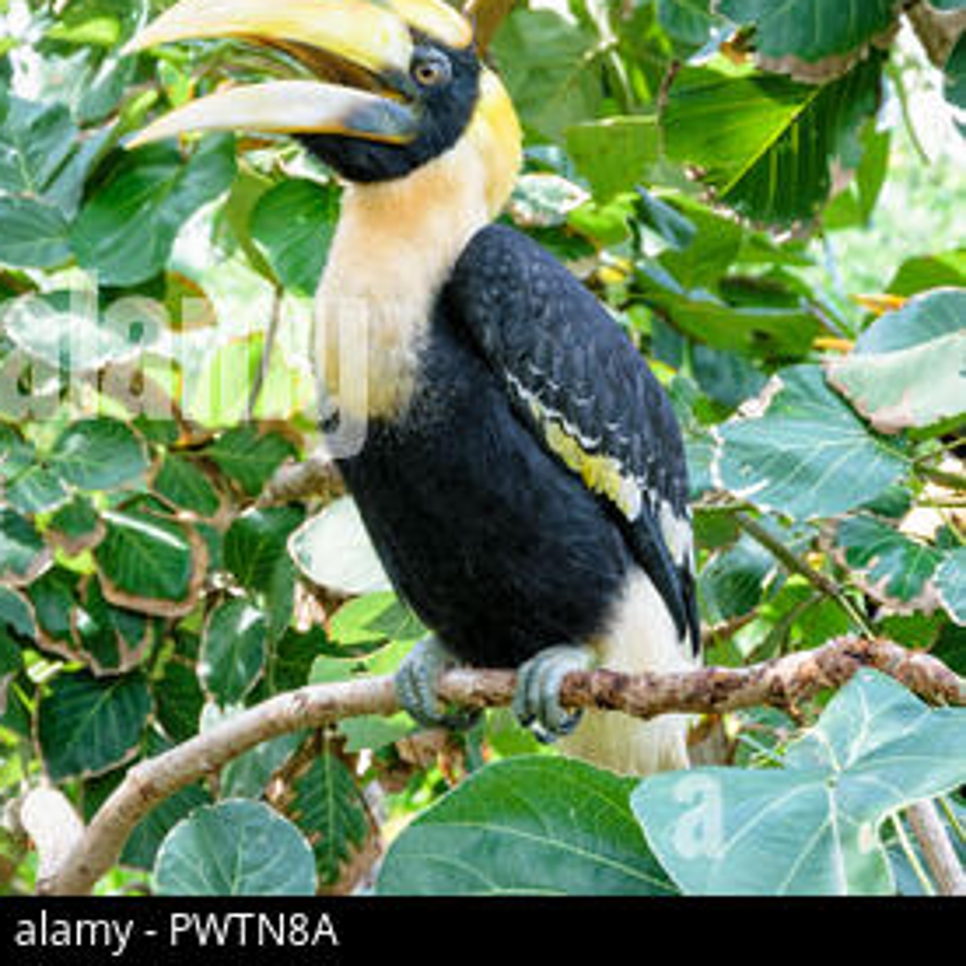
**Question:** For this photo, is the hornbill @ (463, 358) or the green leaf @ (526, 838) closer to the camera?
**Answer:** It's the green leaf.

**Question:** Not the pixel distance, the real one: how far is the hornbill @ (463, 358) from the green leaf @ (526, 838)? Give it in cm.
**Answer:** 79.8 centimetres

